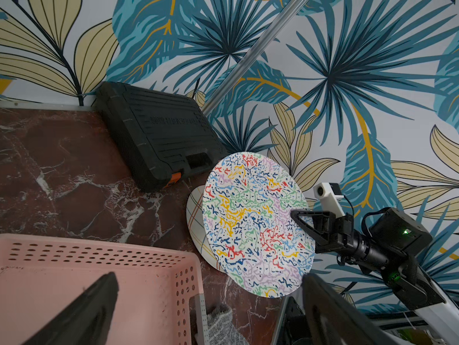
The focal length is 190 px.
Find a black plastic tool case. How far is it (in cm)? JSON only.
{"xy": [163, 135], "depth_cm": 50.9}
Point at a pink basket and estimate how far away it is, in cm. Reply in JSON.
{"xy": [24, 276], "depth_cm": 26.5}
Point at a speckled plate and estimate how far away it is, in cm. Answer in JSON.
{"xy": [261, 247], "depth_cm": 35.2}
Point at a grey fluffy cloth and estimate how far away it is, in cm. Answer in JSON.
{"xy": [221, 316], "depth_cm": 39.2}
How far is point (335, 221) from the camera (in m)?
0.395
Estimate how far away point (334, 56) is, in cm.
63.4
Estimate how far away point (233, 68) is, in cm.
80.2
